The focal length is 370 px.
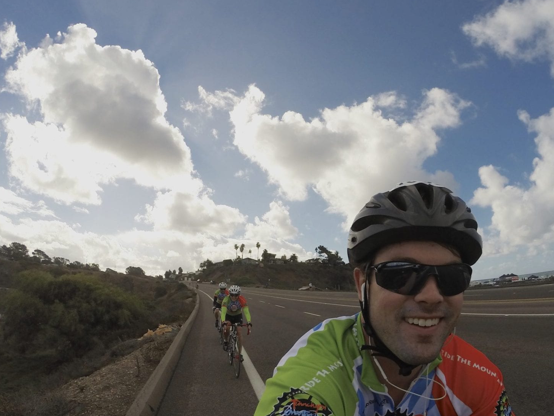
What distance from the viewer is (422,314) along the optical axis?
1734 millimetres

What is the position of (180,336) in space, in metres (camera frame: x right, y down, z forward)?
(-3.29, 4.42, 12.99)

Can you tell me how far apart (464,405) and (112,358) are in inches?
498

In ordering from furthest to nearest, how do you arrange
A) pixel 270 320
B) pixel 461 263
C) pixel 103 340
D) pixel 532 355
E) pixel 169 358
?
pixel 103 340 → pixel 270 320 → pixel 169 358 → pixel 532 355 → pixel 461 263

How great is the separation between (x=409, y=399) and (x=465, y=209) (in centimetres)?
107

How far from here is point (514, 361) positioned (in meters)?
6.74

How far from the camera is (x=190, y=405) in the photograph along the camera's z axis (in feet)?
20.3

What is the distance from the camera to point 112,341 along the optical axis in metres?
22.1

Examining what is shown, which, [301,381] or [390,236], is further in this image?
[390,236]

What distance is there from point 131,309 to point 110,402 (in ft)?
70.9

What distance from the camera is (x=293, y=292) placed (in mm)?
51653

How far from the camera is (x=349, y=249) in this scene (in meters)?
2.20

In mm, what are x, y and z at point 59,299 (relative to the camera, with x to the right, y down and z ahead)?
(-13990, 5920, 24874)

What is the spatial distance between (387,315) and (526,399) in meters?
4.63

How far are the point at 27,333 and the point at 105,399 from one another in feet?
73.5

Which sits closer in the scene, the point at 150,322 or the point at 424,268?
the point at 424,268

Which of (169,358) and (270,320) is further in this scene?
(270,320)

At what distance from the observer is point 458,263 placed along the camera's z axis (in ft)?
6.15

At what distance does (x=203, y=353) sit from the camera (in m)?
10.9

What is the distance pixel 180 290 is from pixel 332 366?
210ft

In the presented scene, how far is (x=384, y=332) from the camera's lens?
69.8 inches

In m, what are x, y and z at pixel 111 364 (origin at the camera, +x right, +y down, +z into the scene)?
(-4.41, 4.22, 10.27)

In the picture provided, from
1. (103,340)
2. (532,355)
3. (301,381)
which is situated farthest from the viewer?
(103,340)
